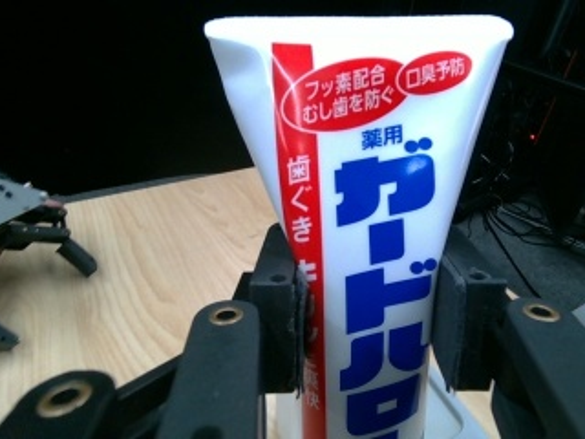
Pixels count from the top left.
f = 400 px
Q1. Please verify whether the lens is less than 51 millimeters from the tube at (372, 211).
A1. No.

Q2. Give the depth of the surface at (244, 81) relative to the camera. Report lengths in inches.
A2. The surface at (244, 81) sits about 2.8 inches away.

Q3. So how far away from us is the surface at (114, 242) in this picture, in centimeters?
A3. 47.4 centimeters from the camera.

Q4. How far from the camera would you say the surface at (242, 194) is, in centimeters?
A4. Somewhere near 57.5 centimeters.

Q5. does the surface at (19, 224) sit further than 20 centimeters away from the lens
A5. Yes.

